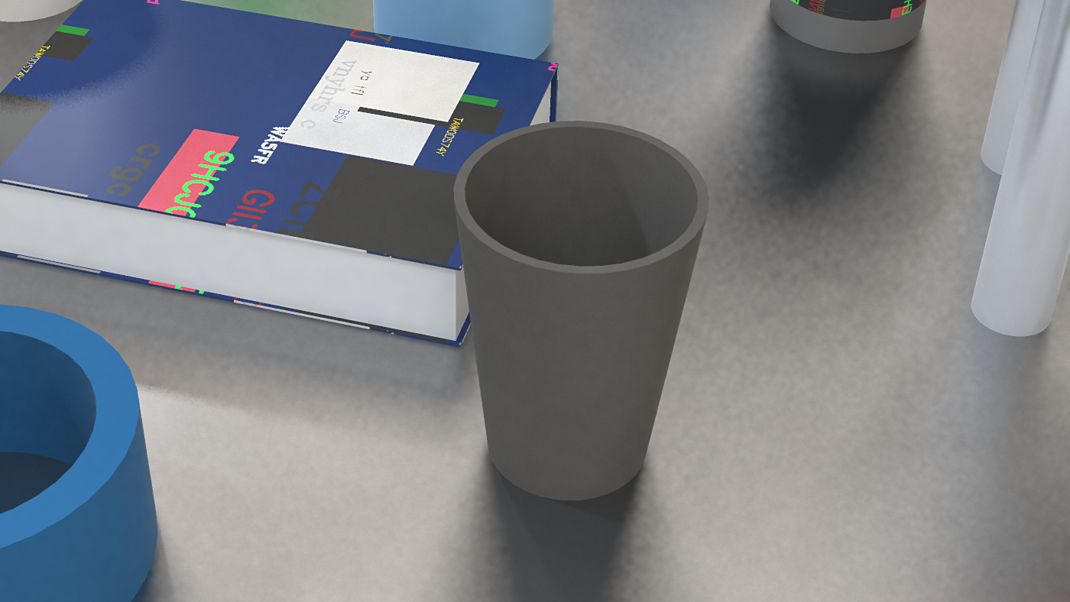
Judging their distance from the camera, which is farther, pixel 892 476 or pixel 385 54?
pixel 385 54

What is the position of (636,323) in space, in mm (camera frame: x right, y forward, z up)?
(27, 478, -6)

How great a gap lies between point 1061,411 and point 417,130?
0.753 ft

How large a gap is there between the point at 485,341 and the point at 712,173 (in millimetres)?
184

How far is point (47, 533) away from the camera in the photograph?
451mm

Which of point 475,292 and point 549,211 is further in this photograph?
point 549,211

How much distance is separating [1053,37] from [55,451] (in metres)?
0.32

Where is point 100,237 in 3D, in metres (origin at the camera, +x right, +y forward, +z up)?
(-0.142, 0.591, 0.021)

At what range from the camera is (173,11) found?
66.8 cm

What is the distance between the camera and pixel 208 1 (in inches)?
28.99

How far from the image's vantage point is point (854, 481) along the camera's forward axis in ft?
1.76

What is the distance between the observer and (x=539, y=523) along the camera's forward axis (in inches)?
20.49

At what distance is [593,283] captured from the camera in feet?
1.52

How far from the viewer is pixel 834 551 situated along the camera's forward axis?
515 millimetres

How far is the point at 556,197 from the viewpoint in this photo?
1.712ft

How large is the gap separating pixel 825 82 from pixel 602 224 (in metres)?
0.21

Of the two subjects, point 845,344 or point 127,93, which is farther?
point 127,93
